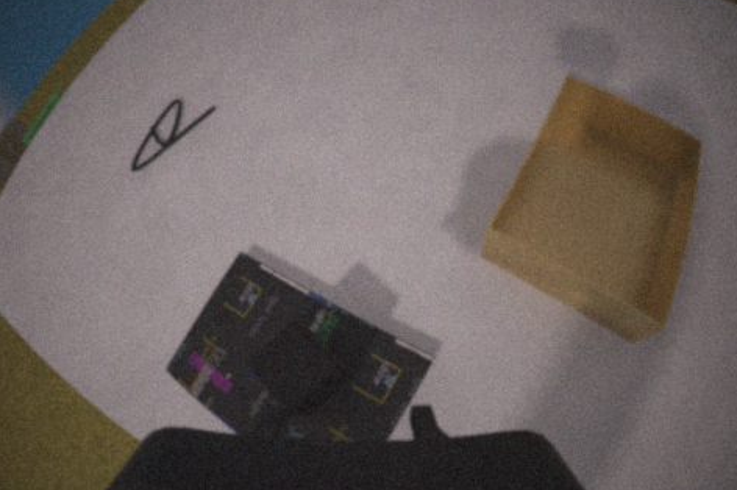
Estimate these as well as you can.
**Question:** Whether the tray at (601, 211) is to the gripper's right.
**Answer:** yes

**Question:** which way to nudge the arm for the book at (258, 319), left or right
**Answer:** left

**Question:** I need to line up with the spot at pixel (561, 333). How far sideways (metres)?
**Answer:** right by 0.143 metres

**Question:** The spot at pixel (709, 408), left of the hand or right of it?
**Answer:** right

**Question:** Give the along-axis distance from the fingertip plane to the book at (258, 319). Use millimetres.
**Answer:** 138 millimetres

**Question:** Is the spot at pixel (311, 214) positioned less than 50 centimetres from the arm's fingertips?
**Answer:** yes

